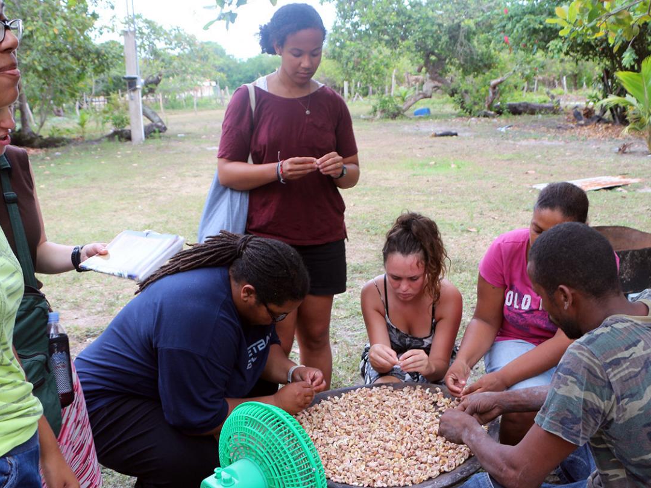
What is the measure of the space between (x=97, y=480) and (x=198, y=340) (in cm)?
60

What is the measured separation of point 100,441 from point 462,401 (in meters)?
1.36

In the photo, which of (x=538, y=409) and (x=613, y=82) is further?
(x=613, y=82)

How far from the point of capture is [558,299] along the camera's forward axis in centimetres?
189

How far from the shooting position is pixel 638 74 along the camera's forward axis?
1192 centimetres

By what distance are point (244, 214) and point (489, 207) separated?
5.37 m

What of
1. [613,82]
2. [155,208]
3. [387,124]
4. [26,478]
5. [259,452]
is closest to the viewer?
[26,478]

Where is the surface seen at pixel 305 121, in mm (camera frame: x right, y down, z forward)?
(-94, -573, 3107)

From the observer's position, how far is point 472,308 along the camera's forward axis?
4890 mm

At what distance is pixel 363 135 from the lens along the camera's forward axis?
55.7 ft

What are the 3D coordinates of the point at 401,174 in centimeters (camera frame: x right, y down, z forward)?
(122, -112, 1072)

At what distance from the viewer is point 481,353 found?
10.1 ft

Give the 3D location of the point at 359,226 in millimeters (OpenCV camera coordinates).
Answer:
(377, -190, 7354)

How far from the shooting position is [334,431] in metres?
2.42

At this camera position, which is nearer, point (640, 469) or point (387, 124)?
point (640, 469)

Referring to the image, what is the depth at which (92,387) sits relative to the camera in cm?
252

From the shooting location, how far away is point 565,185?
2.87 metres

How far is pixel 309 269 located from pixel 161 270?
2.76ft

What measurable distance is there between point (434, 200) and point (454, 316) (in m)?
5.47

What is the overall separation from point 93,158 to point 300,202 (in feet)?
38.4

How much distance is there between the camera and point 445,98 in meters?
28.0

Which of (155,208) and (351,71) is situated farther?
(351,71)

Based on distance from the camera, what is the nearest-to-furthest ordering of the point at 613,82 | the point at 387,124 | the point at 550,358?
the point at 550,358 < the point at 613,82 < the point at 387,124
